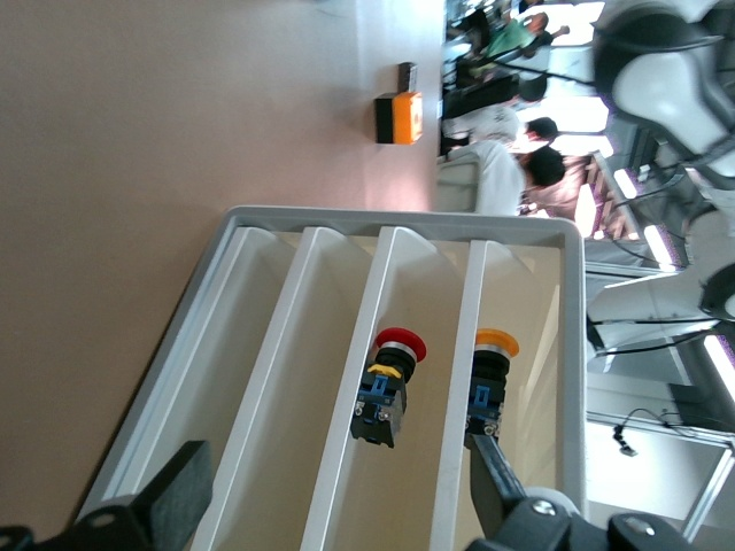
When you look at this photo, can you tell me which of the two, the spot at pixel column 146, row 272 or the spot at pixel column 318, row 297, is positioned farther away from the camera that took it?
spot at pixel column 318, row 297
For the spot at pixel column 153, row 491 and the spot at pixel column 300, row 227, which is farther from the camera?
spot at pixel column 300, row 227
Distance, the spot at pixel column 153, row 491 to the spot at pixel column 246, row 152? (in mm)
344
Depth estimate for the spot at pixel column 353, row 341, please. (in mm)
289
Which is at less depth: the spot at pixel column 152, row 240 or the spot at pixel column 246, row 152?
spot at pixel column 152, row 240
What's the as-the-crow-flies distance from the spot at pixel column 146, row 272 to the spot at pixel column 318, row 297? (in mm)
129
